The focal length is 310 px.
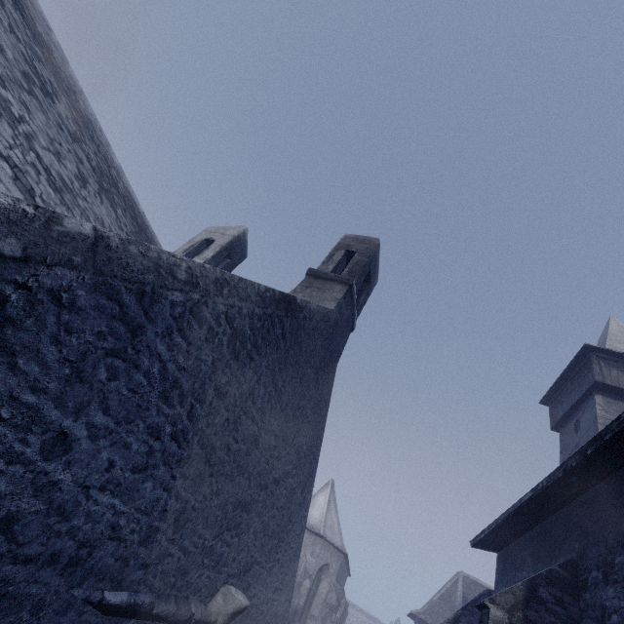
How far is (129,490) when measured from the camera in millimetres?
2898

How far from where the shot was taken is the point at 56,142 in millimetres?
5035

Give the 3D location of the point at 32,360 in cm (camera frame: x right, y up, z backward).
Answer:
(-168, -29, -187)

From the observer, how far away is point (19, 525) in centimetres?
209

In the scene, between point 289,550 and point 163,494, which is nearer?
point 163,494

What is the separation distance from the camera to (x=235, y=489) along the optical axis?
5.01 meters

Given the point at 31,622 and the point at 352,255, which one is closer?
the point at 31,622

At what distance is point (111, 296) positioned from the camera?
7.25 ft

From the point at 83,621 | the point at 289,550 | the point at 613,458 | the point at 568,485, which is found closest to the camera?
the point at 83,621

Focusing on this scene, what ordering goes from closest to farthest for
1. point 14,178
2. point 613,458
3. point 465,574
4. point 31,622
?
point 31,622
point 14,178
point 613,458
point 465,574

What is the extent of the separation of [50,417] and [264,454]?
4.23 meters

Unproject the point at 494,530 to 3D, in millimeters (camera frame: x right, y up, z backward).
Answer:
(4564, -5465, -7789)

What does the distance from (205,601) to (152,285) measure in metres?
5.52

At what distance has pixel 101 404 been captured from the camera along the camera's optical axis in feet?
7.81

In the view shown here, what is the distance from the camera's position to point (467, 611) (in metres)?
8.24

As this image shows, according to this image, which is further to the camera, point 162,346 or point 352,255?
point 352,255

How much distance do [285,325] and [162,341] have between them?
2375 mm

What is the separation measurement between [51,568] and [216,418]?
1832 millimetres

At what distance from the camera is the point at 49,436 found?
82.3 inches

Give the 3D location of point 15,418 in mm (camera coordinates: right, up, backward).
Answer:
(-1786, -642, -1877)

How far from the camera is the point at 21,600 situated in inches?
89.1

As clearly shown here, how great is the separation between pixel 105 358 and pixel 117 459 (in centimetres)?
100

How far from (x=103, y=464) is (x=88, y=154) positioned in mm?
6495
